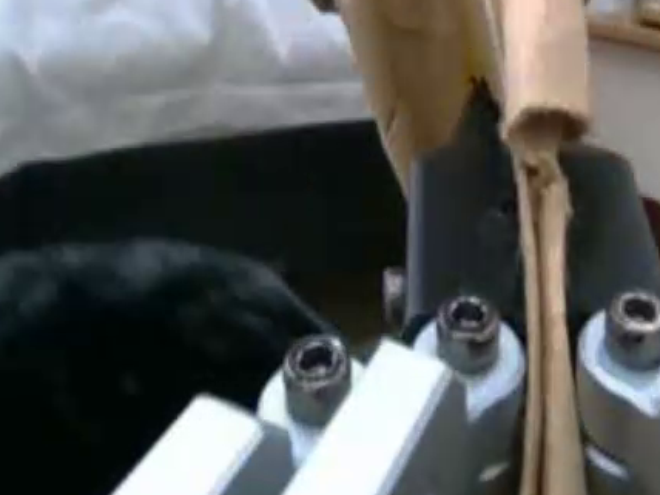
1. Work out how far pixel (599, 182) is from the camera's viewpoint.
4.3in
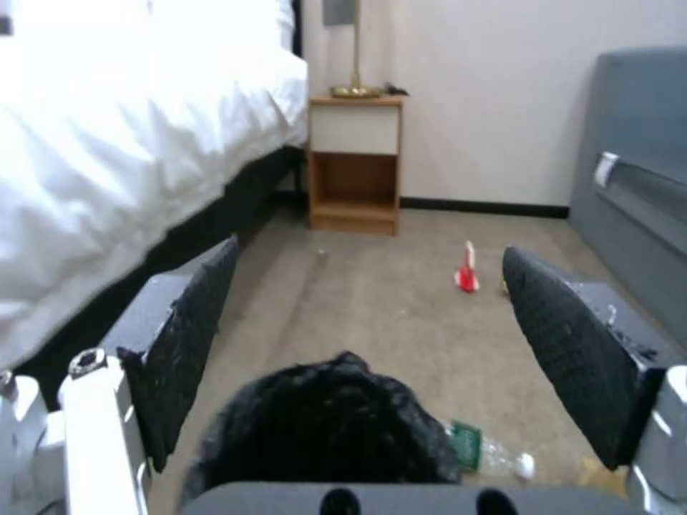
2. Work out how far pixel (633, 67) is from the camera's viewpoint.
54.8in
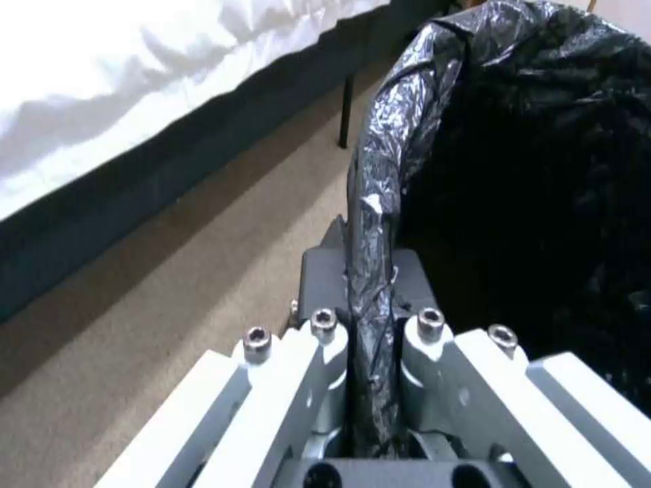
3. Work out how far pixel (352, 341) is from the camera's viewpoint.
3.8in
